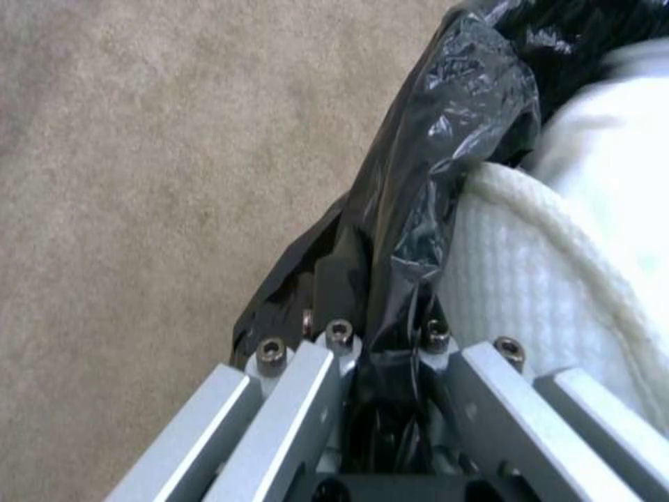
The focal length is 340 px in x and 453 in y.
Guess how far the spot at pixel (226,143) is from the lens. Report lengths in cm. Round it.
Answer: About 54 centimetres
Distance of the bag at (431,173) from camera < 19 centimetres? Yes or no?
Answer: Yes
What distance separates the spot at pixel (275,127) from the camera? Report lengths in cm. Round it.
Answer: About 58 centimetres
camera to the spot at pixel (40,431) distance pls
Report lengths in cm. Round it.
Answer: About 35 centimetres
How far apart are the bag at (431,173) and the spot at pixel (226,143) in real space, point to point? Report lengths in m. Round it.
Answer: About 0.49 metres
